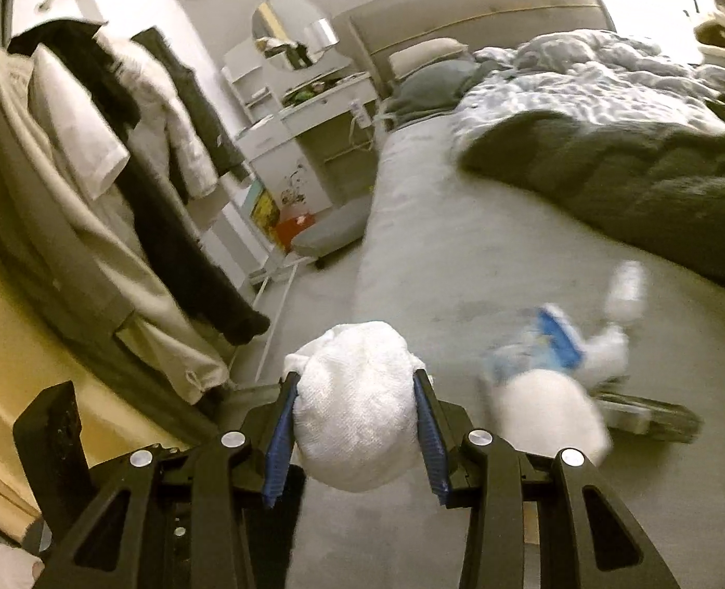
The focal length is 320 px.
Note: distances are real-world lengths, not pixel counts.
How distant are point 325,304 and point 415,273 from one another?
84.8 centimetres

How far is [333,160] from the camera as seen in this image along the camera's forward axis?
5.531ft

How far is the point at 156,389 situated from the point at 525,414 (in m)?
0.838

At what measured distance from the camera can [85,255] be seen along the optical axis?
38.2 centimetres

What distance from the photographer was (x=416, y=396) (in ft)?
0.335

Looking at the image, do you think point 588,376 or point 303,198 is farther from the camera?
point 303,198

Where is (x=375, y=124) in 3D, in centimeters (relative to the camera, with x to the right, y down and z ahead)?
(6.3, -79.7, 134.8)

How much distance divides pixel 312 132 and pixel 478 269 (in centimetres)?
155.5

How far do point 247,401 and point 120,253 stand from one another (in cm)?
66.2

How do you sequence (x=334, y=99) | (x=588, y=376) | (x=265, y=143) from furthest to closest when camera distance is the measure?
1. (x=265, y=143)
2. (x=334, y=99)
3. (x=588, y=376)

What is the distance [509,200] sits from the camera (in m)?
0.385

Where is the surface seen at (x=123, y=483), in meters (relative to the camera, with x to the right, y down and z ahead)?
(-0.055, 0.044, 0.049)

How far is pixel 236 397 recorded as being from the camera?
3.264 ft

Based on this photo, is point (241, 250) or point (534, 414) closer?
point (534, 414)

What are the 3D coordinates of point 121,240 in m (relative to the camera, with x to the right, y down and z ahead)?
(-0.474, -0.107, 0.494)

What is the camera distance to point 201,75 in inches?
51.31

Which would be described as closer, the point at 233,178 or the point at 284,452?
the point at 284,452

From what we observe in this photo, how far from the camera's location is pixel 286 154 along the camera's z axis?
1.528 metres

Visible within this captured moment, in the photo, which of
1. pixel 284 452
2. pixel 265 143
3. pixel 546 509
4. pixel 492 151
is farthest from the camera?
pixel 265 143

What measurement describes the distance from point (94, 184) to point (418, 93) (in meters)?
1.035

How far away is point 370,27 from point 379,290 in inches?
61.92

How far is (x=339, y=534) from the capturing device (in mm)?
179

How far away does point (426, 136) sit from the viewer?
0.763 m
